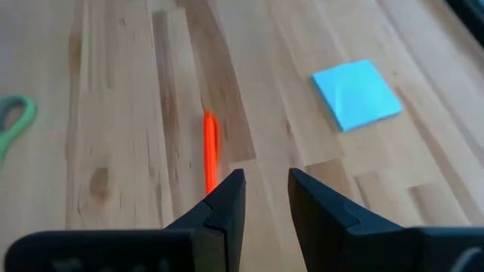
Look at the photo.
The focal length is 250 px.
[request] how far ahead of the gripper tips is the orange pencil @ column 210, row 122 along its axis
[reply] Approx. 14.4 centimeters.
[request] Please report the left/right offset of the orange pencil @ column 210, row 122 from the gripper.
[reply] Left by 4.9 centimeters.
